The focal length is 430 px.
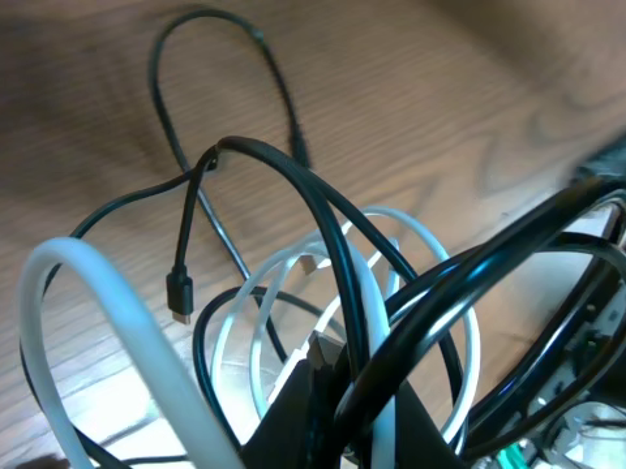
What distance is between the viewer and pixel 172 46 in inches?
9.90

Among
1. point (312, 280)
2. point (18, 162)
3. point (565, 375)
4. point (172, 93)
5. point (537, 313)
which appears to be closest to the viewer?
point (18, 162)

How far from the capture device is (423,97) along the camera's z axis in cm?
33.9

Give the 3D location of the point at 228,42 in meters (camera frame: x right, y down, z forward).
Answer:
(-0.051, -0.119, 0.267)

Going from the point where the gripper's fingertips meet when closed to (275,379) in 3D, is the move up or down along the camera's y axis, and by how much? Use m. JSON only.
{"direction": "down", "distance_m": 0.058}

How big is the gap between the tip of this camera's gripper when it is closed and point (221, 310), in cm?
17.5

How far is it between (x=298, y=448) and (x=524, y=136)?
417 millimetres

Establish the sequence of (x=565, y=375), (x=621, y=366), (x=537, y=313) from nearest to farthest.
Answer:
(x=621, y=366) → (x=565, y=375) → (x=537, y=313)

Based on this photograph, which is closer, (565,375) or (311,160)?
(311,160)

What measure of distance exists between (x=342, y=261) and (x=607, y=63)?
0.559 meters

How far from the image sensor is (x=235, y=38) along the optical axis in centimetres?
26.9

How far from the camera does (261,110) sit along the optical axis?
27.5 cm

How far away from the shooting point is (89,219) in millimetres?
230

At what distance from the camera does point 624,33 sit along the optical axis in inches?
19.57

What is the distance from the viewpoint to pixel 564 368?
1.205ft

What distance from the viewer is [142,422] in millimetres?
237

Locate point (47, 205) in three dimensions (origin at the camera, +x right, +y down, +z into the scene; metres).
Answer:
(-0.131, -0.015, 0.222)

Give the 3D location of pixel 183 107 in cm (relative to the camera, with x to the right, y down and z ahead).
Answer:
(-7.5, -7.4, 25.3)

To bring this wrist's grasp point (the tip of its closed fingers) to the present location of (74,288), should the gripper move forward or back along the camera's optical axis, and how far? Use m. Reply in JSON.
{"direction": "forward", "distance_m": 0.131}

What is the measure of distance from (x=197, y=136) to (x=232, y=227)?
57mm

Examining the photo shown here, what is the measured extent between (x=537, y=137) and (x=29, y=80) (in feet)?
1.350

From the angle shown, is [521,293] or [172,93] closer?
[172,93]

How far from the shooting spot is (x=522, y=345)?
1.256 ft

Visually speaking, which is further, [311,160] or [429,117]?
[429,117]

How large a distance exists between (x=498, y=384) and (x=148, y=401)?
0.903 feet

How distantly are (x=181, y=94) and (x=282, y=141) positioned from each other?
0.215 ft

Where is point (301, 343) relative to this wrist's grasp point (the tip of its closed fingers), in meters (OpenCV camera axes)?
(-0.014, 0.038, 0.185)
